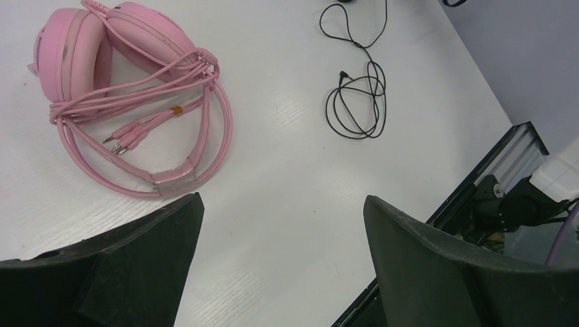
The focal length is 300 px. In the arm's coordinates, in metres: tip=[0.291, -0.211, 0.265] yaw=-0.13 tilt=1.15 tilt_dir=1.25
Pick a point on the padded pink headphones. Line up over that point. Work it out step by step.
Padded pink headphones: at (81, 34)
Spot straight below the gripper: (216, 219)
Error right in the picture ≈ -0.146 m
Error up in the picture ≈ 0.161 m
Picture right, in the arm's axes = (cos(yaw), sin(yaw)) = (cos(-0.13), sin(-0.13)) = (0.992, -0.130)
Picture up, in the arm's axes = (-sin(yaw), cos(yaw)) = (0.130, 0.992)
Move = error right * picture right + error up * picture up = -0.146 * (0.992, -0.130) + 0.161 * (0.130, 0.992) = (-0.124, 0.179) m
Target = tip + move = (0.291, -0.211) + (-0.124, 0.179) = (0.167, -0.032) m
Length of the move = sqrt((-0.124)^2 + 0.179^2) = 0.218 m
Lined up already (within 0.02 m)? 0.218 >= 0.02, so no
